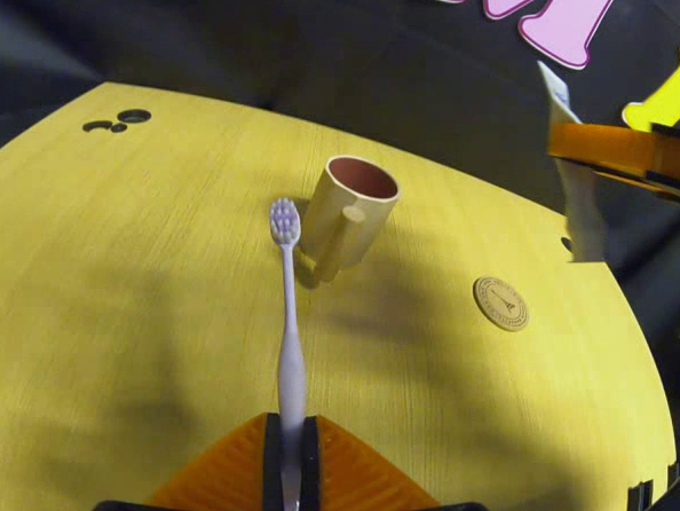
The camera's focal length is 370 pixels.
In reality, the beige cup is 0.07 m wide.
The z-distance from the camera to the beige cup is 0.31 m.
